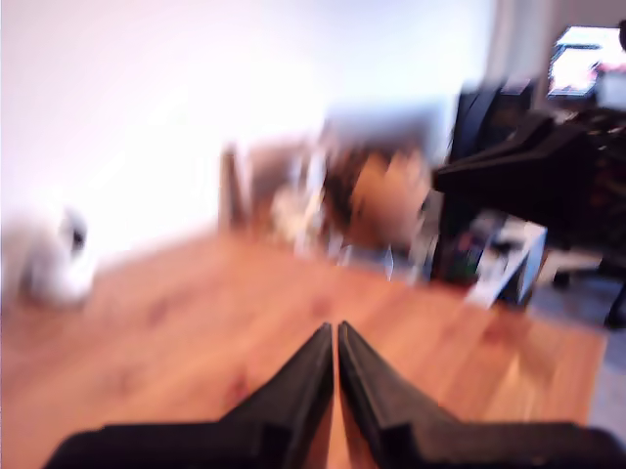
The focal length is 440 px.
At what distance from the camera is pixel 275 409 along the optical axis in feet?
0.273

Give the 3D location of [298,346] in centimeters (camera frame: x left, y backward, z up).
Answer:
(3.1, -53.3, -12.5)

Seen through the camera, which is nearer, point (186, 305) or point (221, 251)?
point (186, 305)

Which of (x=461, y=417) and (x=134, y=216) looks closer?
(x=461, y=417)

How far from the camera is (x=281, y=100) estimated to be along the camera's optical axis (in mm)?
1036

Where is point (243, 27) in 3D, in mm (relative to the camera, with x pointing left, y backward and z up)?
(167, -917, 446)

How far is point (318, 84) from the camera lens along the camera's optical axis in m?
1.118

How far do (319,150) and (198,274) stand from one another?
57.9cm

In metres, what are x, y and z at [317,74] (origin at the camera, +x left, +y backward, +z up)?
(0.017, -1.106, 0.422)

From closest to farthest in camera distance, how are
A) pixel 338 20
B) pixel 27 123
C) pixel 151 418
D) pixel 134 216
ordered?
pixel 151 418 → pixel 27 123 → pixel 134 216 → pixel 338 20

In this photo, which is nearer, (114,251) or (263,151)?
(114,251)

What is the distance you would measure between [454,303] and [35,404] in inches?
20.45

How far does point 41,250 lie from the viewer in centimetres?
69.0

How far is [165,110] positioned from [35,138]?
227 mm

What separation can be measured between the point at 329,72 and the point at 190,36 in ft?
1.330

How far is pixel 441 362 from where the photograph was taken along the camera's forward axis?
51.7cm

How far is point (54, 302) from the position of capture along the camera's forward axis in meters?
0.597

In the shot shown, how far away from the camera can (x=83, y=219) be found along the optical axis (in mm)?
764

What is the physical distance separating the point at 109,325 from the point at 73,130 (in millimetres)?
359

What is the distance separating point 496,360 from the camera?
52.6 cm

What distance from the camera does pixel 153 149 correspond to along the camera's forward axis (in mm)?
831

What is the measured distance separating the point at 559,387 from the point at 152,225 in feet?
2.389

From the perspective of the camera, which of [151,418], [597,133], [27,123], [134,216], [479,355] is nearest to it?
[597,133]
